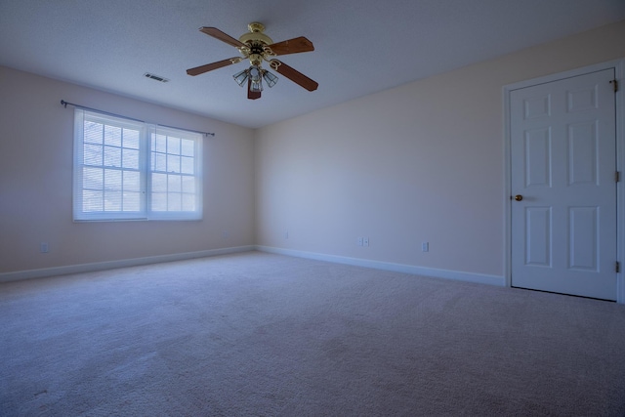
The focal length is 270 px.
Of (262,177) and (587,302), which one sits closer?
(587,302)

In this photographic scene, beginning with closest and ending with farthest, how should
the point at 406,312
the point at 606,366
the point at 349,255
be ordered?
the point at 606,366, the point at 406,312, the point at 349,255

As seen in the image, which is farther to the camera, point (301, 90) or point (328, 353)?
point (301, 90)

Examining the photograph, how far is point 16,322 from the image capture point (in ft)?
7.10

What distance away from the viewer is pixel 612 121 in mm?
2625

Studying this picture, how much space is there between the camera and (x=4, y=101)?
3.40 meters

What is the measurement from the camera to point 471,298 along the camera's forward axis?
2.76m

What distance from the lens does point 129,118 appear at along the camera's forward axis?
4312 millimetres

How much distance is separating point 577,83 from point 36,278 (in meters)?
6.66

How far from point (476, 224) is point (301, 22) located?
2.96m

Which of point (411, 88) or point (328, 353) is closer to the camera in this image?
point (328, 353)

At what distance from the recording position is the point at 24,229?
3520 millimetres

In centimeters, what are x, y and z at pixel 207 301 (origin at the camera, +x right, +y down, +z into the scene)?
(-103, 91, 269)

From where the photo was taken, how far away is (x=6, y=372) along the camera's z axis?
1496mm

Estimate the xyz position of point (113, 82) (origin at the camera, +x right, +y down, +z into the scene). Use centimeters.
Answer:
(-277, -175, 382)

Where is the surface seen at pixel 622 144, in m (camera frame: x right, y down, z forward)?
(2.91, -0.61, 2.57)

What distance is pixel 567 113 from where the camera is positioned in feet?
9.30

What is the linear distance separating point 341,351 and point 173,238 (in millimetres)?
4128

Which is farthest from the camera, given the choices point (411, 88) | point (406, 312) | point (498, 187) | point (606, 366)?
point (411, 88)

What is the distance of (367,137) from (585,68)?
2464 millimetres

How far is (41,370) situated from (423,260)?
148 inches

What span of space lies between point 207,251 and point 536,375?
5.03 m

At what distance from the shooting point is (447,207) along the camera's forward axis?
3559 millimetres
